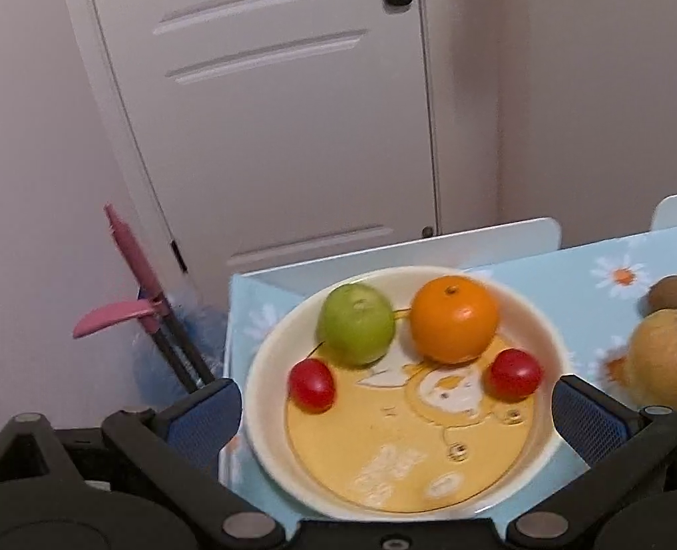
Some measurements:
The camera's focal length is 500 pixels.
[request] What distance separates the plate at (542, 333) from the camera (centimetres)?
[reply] 30.3 cm, roughly.
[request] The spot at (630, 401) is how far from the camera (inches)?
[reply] It's 11.1 in away.
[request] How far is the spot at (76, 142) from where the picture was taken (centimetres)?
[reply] That's 99.7 cm.
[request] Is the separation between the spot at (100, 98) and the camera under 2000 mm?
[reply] yes
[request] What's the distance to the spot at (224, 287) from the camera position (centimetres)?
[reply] Roughly 152.2 cm from the viewpoint.
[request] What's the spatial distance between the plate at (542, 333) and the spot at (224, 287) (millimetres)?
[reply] It's about 1314 mm.
